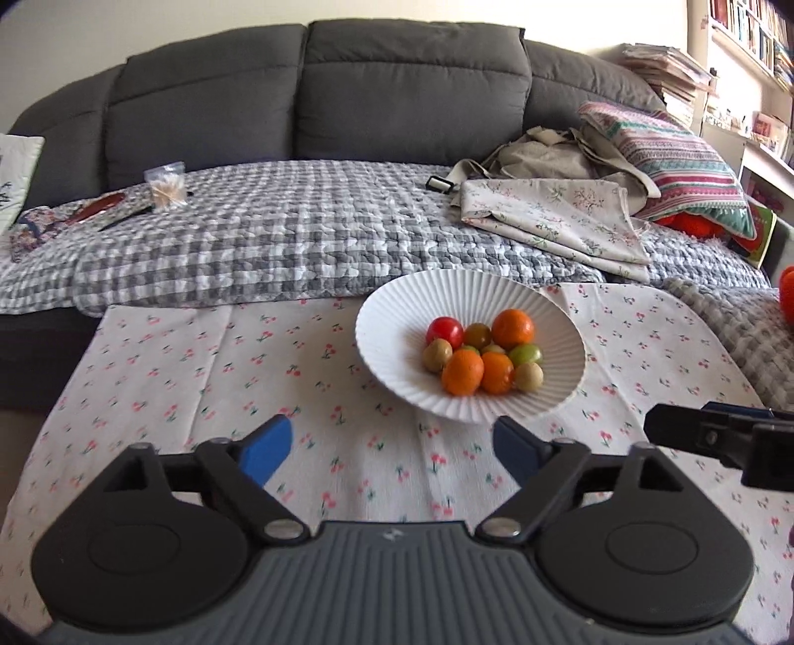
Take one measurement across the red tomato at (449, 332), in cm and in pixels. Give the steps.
True size ≈ 3.3 cm
Edge pixels: (428, 327), (463, 335)
Size in the image = √((463 − 428)² + (335 − 327)²) = 36 px
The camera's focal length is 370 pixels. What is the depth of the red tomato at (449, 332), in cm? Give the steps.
Depth = focal length × true size ÷ size in the image = 370 × 3.3 ÷ 36 = 33.9 cm
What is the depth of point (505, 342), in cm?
33.3
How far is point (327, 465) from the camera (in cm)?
26.4
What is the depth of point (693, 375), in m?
0.322
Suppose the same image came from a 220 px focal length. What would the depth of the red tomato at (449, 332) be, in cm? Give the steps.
Depth = focal length × true size ÷ size in the image = 220 × 3.3 ÷ 36 = 20.2 cm
